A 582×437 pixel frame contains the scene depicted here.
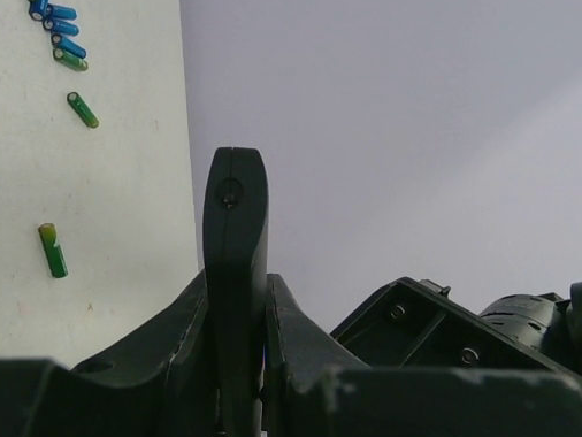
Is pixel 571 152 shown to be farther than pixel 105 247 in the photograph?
Yes

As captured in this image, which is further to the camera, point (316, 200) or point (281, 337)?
point (316, 200)

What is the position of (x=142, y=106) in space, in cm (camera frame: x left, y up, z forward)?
(19.2, 14.4, 57.1)

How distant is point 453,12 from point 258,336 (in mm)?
864

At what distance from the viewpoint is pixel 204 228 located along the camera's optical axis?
0.293 ft

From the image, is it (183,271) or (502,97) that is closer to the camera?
(183,271)

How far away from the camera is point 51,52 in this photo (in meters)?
0.36

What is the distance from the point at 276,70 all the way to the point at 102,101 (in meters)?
0.44

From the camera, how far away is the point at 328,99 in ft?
2.72

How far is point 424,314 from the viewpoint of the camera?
180 millimetres

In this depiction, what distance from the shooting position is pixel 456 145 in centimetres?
82.3

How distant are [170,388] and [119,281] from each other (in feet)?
1.42

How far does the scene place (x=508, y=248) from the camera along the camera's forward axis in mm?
823

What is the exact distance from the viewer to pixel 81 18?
1.356 feet

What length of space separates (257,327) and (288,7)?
83.3 cm

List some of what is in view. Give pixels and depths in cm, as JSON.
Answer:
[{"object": "slim black remote control", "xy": [235, 194], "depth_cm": 9.2}]

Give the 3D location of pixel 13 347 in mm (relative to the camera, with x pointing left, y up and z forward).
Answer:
(183, -85, 282)

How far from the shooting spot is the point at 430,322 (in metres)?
0.17
